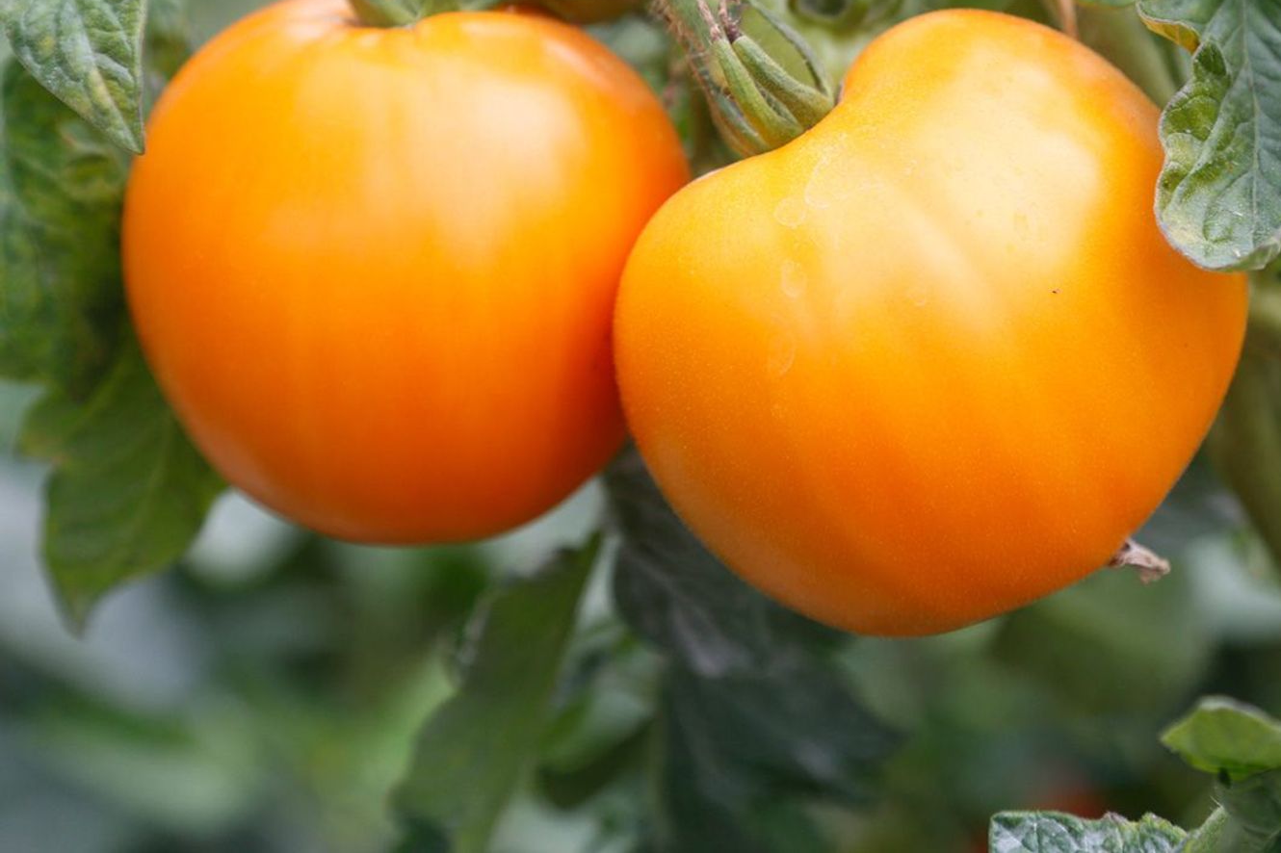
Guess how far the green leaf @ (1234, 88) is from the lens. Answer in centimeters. 34.0
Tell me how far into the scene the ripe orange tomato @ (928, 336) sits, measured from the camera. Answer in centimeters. 32.1
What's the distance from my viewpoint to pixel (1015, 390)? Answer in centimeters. 32.2
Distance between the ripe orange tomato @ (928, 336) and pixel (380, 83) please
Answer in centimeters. 8.3
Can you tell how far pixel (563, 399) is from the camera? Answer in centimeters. 35.8
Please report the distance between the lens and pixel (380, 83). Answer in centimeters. 35.3
